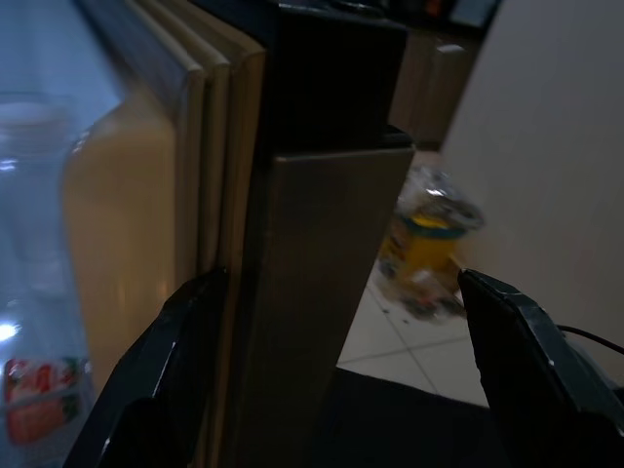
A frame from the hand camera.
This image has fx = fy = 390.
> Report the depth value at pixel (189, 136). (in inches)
Around 3.2 inches
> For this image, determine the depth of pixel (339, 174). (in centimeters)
Around 9.8 centimeters
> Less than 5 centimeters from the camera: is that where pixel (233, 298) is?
No
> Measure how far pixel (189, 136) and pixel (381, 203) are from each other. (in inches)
Around 2.1 inches
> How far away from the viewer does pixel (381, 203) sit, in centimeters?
Around 11.0 centimeters
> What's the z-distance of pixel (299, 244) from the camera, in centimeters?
Around 10.7 centimeters
